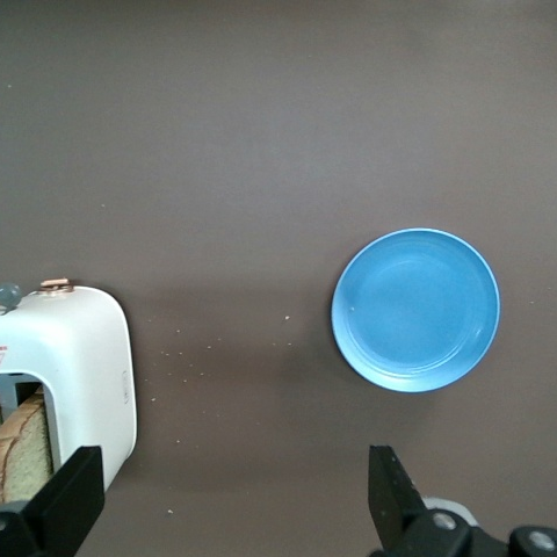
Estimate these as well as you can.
> For a grab at the centre of this view, which way should the robot correct to get the white toaster, left or right?
left
> If you cut the photo in half but wanted to keep the white toaster, which half would you keep, right or left?
left
> In the picture, is moving to the blue plate at <416, 304> from the centre a move towards or away from the right edge?
towards
